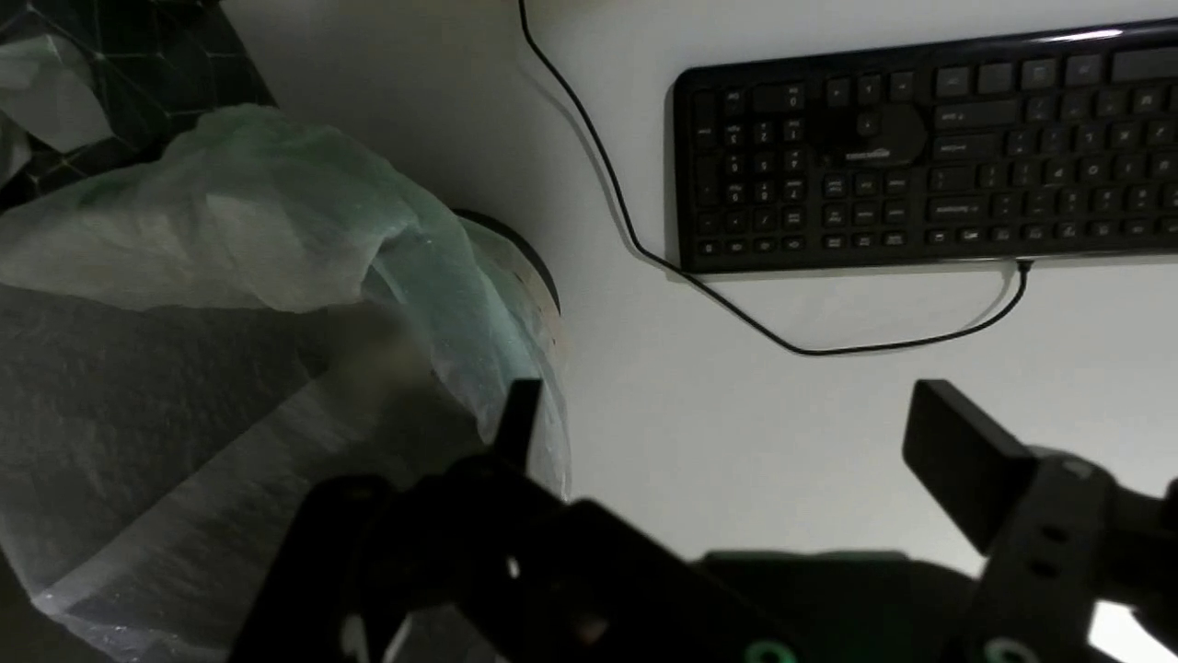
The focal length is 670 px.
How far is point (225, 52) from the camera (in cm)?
48.4
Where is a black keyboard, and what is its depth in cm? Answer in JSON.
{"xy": [983, 148], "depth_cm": 42.0}
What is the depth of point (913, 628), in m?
0.083
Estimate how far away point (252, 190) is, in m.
0.235
